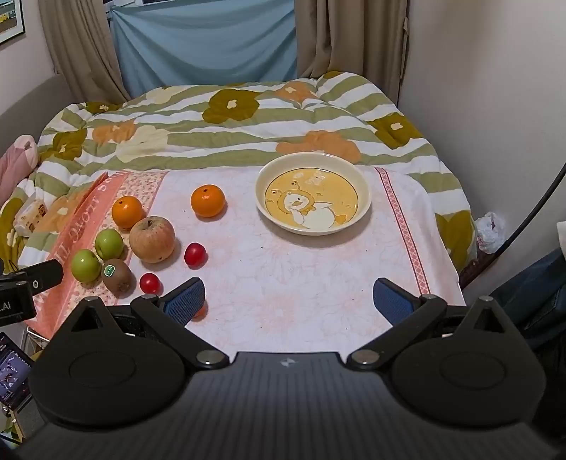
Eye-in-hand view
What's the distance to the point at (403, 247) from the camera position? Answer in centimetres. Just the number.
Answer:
39.4
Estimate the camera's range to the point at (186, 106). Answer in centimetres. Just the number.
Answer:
109.8
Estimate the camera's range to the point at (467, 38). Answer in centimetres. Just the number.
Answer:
68.7
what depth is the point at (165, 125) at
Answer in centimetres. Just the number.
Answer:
100.7
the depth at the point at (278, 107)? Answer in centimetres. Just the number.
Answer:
98.2
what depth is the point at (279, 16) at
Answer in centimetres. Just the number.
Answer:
120.5
